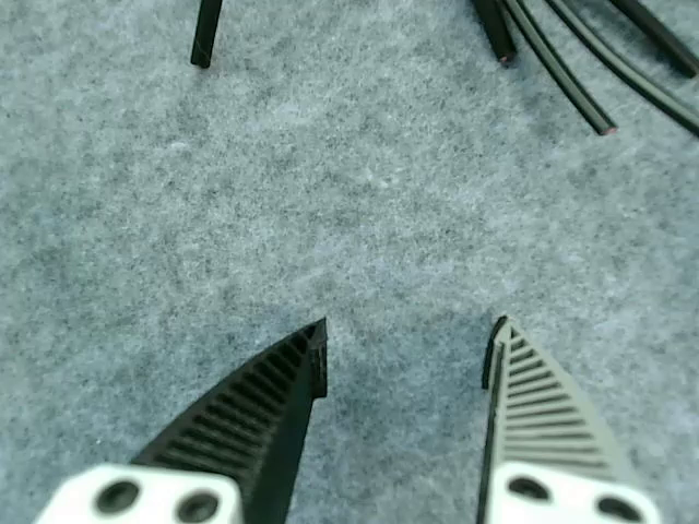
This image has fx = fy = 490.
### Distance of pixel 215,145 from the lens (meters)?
0.140

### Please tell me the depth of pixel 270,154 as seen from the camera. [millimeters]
137

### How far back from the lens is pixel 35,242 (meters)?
0.147

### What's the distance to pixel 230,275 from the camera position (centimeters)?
13.7

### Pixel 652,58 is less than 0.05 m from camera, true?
no

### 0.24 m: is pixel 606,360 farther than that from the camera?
no

